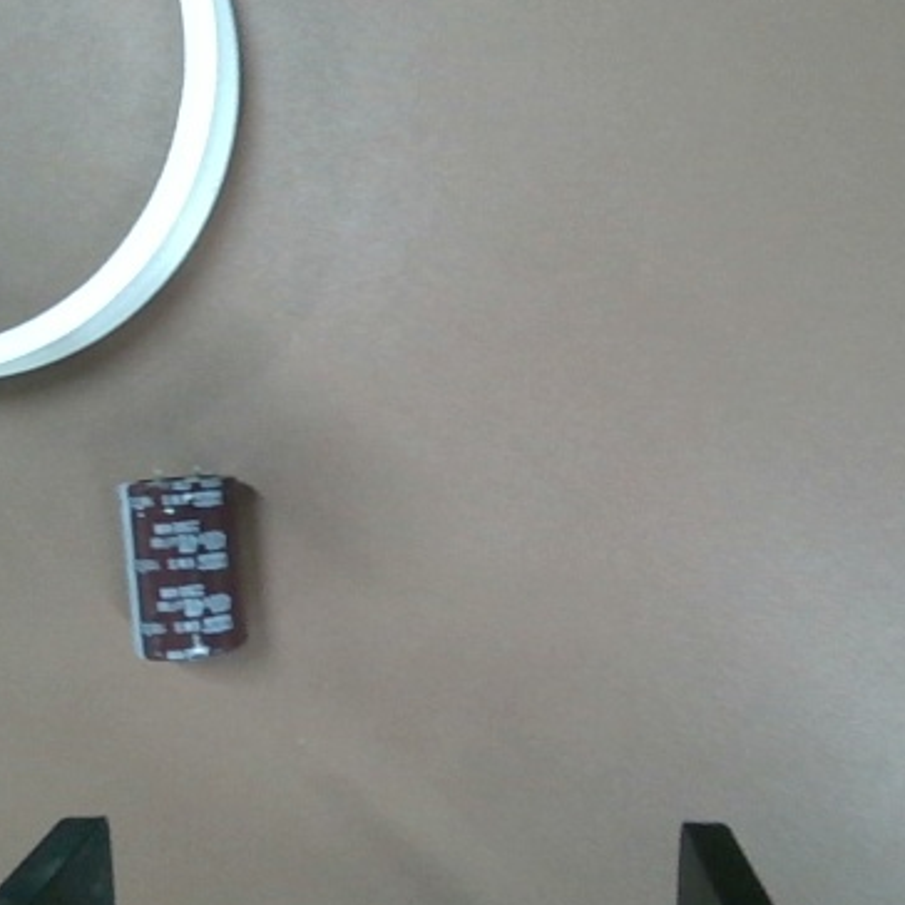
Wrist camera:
Input: If you crop this photo a little at a time from the top edge, which of the dark red capacitor or the white curved strip gets cut off first?
Output: the white curved strip
Input: Sorting the image centre and the dark red capacitor by x ascending, which comes first, the object or the centre?
Output: the object
Input: If a waterline drawn on the image rose steadily from its bottom edge, which of the white curved strip or the dark red capacitor would it reach first?
Output: the dark red capacitor
